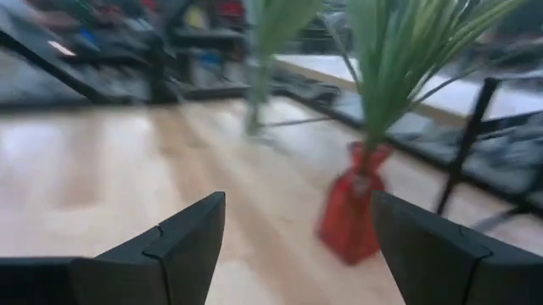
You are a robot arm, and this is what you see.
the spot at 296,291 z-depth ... 0.23 m.
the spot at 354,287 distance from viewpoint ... 0.24 m.
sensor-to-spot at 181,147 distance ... 0.47 m.
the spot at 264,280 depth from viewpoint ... 0.24 m.
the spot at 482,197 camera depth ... 0.39 m.
